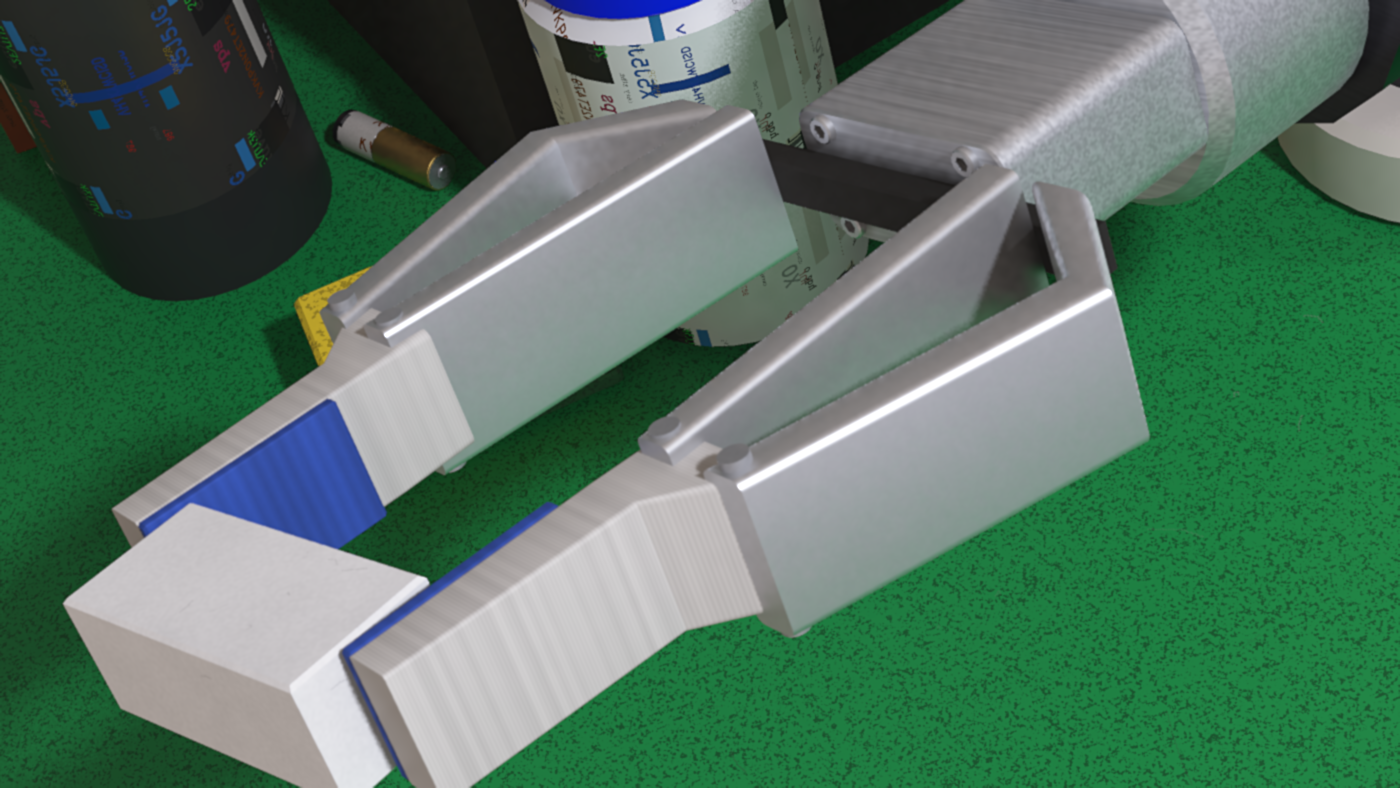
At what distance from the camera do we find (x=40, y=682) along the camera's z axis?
2.475ft

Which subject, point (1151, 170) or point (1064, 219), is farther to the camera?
point (1151, 170)

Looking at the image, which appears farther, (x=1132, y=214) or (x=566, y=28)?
(x=1132, y=214)

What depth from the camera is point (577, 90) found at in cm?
71.6

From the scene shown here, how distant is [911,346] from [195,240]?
0.526 m

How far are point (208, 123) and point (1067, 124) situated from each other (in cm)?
48.4

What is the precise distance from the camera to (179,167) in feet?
2.675

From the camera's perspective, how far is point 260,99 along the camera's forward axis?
2.710ft

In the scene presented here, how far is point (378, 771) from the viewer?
0.325m

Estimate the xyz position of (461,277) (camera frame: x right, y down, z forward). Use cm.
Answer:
(-3.8, -1.8, 39.0)

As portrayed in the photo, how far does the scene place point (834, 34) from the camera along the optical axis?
2.818 ft

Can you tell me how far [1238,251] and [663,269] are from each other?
40.2 cm

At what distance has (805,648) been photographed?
2.304ft

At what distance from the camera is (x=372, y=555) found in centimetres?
76.1

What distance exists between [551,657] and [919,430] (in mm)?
57

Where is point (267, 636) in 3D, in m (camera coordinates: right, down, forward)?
(-0.057, 0.032, 0.325)

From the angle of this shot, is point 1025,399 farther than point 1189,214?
No
